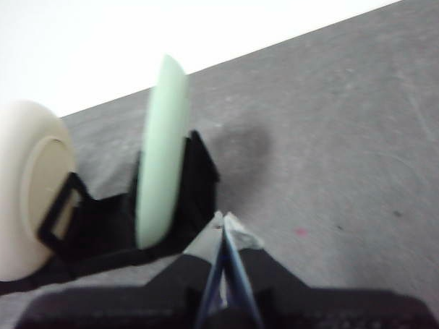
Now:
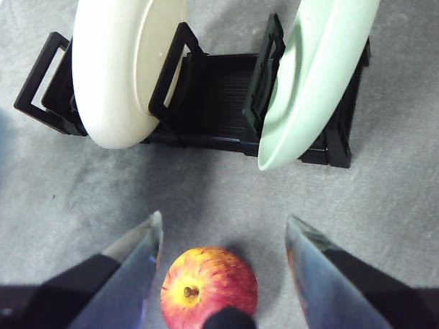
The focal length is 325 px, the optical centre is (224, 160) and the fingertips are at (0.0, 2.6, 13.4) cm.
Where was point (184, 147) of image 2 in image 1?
[74, 279]
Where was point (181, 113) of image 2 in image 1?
[73, 247]
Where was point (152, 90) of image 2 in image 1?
[40, 218]
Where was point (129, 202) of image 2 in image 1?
out of view
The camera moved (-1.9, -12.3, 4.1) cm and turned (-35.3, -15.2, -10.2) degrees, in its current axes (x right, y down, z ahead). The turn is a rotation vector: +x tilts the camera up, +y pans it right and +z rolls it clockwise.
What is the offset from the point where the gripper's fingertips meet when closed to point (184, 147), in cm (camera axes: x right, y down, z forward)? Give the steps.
Same point in image 1: (74, 279)
Lens distortion: small
Without the rotation = (74, 279) rotated by (35.3, 15.2, 10.2) degrees = (172, 52)
Disparity in y = 52 - 147 = -95 px
Pixels from centre = 52 - 160 = -108 px
Depth = (focal length · move down - pixels from centre · move ahead) / disparity = (325 · (-12.3) - (-108) · 4.1) / (-95) = (-3997.5 - (-442.8)) / (-95) = -3554.7 / (-95) = 37.4 cm
Right of the camera = (x - centre x) · depth / focal length = (184 - 224) · 37.4 / 325 = -4.6 cm
Down from the camera = (y - centre y) · depth / focal length = (147 - 160) · 37.4 / 325 = -1.5 cm
From the fingertips = (right, down, depth) - fingertips = (-4.6, -1.5, 37.4) - (0.0, 2.6, 13.4) = (-4.6, -4.1, 24.0) cm
Would the fingertips close on that exact spot? no
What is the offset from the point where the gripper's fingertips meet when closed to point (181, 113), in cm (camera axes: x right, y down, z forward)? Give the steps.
Same point in image 1: (73, 247)
Lens distortion: small
Without the rotation = (73, 247) rotated by (35.3, 15.2, 10.2) degrees = (171, 20)
Disparity in y = 20 - 113 = -93 px
Pixels from centre = 20 - 160 = -140 px
Depth = (focal length · move down - pixels from centre · move ahead) / disparity = (325 · (-12.3) - (-140) · 4.1) / (-93) = (-3997.5 - (-574)) / (-93) = -3423.5 / (-93) = 36.8 cm
Right of the camera = (x - centre x) · depth / focal length = (181 - 224) · 36.8 / 325 = -4.9 cm
Down from the camera = (y - centre y) · depth / focal length = (113 - 160) · 36.8 / 325 = -5.3 cm
From the fingertips = (right, down, depth) - fingertips = (-4.9, -5.3, 36.8) - (0.0, 2.6, 13.4) = (-4.9, -7.9, 23.4) cm
Would the fingertips close on that exact spot? no
